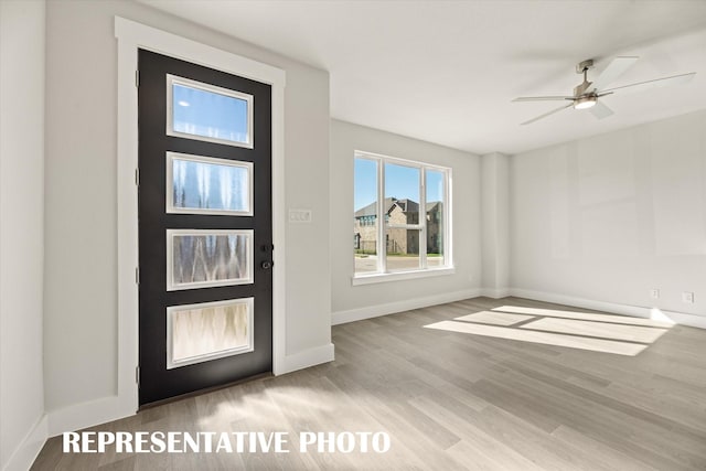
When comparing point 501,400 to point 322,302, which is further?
point 322,302

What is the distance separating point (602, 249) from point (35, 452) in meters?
6.44

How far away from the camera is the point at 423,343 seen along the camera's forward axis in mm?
3254

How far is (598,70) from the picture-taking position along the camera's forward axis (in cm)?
271

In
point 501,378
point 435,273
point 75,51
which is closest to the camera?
point 75,51

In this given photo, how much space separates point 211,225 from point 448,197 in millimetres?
4298

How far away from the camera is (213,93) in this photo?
91.2 inches

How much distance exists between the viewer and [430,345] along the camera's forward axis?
3188 mm

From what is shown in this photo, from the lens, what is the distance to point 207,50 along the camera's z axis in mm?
2232

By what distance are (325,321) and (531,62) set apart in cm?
302

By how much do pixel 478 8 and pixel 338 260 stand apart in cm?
298

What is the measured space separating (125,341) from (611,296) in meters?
6.07

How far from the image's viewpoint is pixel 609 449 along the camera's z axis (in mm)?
1619

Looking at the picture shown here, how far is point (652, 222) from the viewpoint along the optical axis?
4141 mm

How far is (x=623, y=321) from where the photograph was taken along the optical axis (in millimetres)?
4055

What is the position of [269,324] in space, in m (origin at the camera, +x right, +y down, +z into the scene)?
(-0.71, 0.76, 2.52)

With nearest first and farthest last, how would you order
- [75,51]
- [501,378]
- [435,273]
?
[75,51] < [501,378] < [435,273]

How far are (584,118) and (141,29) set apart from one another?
488cm

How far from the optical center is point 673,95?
3301 millimetres

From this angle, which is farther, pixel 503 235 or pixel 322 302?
pixel 503 235

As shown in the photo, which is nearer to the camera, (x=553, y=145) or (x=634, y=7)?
(x=634, y=7)

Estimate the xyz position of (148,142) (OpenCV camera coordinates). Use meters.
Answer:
(-1.40, -0.63, 2.03)

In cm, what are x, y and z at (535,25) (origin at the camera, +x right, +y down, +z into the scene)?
(135, -155, 220)
